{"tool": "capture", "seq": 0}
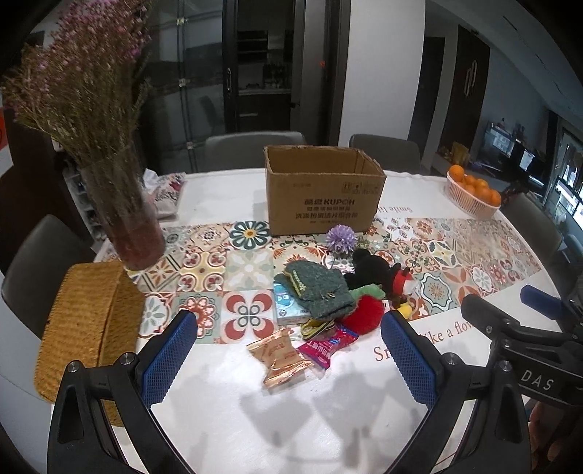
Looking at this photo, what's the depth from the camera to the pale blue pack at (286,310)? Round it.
About 33 centimetres
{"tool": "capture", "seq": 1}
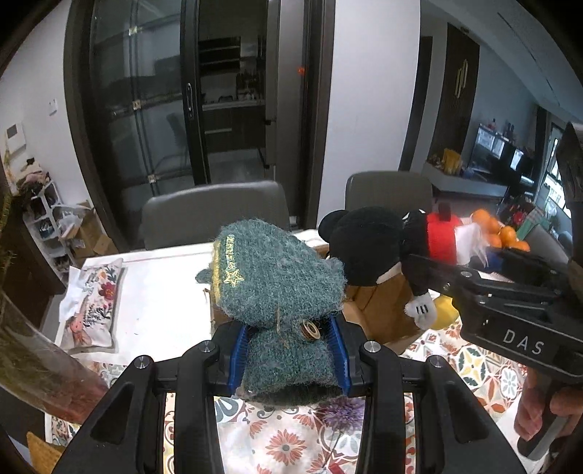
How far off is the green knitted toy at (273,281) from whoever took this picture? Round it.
About 11 centimetres
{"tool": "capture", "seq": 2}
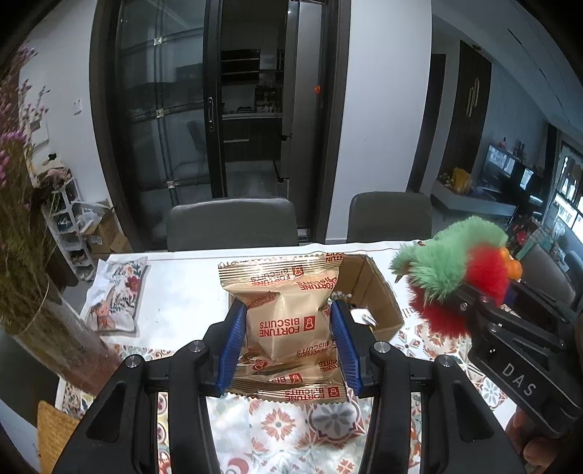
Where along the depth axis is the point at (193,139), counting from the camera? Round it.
About 119 centimetres
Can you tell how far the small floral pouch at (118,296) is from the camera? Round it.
About 38 centimetres
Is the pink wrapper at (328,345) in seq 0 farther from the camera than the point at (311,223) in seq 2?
No
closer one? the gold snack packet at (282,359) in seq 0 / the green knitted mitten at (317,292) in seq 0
The gold snack packet
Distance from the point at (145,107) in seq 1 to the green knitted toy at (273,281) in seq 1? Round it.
About 141 centimetres
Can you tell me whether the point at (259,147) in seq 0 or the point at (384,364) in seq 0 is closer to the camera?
The point at (384,364) in seq 0
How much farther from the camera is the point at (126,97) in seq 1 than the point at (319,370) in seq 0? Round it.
53 centimetres
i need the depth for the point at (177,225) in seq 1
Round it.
About 49 centimetres
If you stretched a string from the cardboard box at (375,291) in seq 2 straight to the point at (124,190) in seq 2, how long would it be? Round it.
About 172 centimetres
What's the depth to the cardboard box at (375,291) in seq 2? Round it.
About 35 centimetres
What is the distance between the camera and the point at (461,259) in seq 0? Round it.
About 45 centimetres
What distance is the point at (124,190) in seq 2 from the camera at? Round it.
About 128 centimetres
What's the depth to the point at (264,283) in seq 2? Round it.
About 11 centimetres
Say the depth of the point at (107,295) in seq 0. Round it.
About 25 centimetres
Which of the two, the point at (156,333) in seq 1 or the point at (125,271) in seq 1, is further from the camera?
The point at (125,271) in seq 1
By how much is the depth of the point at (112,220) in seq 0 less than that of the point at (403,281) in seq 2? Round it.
22 centimetres
